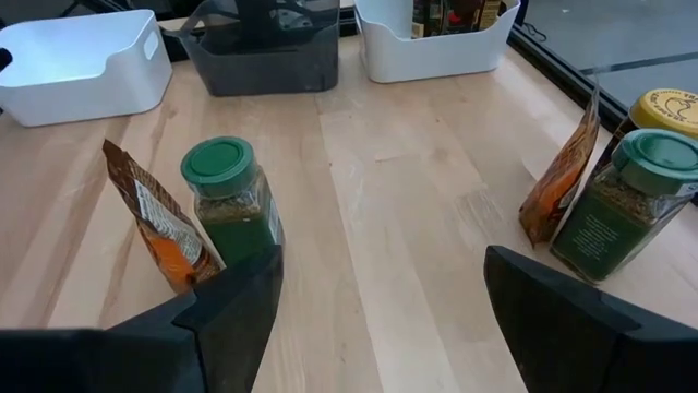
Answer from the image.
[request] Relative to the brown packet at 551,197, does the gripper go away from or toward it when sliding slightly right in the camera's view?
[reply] toward
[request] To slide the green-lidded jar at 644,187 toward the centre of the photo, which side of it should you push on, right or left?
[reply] right
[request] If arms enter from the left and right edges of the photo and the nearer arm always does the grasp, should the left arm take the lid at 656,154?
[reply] no
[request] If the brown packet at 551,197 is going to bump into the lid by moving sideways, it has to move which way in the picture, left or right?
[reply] right
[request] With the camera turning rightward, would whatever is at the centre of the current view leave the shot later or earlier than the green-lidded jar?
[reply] earlier
